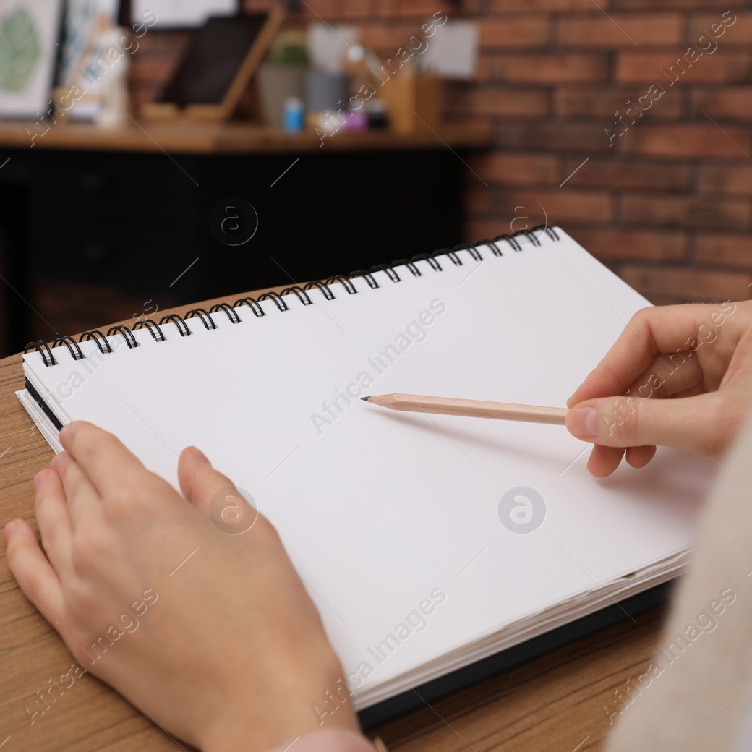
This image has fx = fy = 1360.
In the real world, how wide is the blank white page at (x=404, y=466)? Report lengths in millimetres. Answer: about 169 mm
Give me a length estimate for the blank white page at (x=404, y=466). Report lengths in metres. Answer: about 0.256 m
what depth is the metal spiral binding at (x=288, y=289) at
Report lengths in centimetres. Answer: about 60.3 cm
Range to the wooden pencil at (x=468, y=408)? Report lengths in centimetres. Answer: about 51.4 cm
